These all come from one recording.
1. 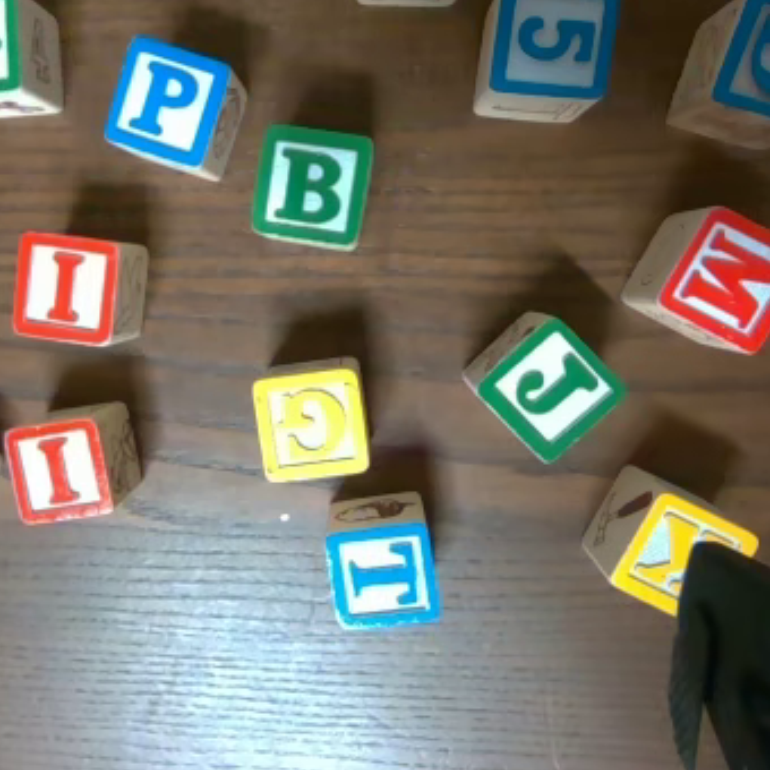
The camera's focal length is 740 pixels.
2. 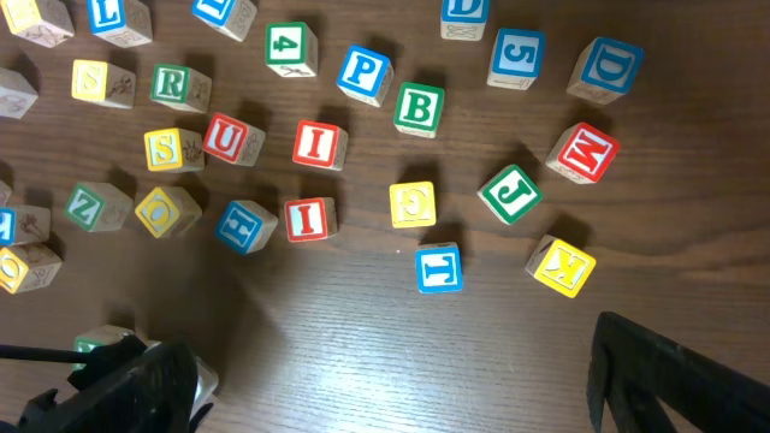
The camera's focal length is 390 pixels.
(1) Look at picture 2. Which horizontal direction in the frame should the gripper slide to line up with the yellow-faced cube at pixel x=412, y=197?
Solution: right
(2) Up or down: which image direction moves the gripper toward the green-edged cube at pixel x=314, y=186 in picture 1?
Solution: up
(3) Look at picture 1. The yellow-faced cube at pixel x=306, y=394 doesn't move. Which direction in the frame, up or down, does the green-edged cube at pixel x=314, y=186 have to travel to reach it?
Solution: down
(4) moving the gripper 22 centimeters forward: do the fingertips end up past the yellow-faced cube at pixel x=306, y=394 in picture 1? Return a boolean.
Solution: true
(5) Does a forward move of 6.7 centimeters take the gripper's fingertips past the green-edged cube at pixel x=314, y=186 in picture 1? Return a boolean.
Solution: false
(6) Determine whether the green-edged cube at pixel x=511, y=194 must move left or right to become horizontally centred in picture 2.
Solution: left
